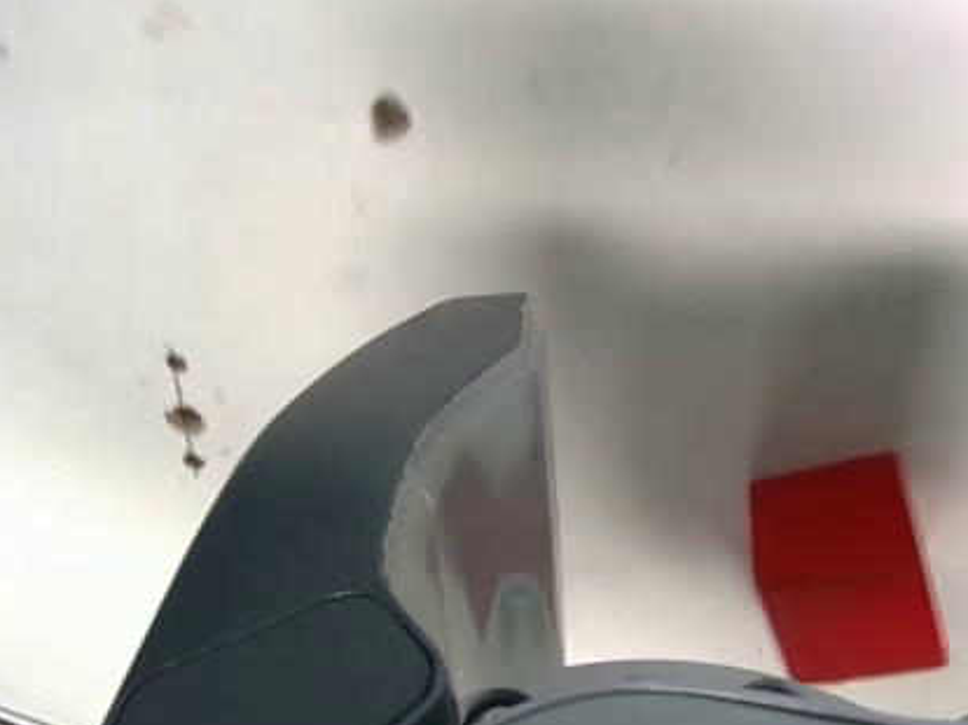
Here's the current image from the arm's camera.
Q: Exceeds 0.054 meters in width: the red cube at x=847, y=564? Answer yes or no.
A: no
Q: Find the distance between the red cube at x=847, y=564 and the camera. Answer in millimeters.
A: I'd say 209 millimeters.
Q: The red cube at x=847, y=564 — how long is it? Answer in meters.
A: About 0.054 meters, I think.
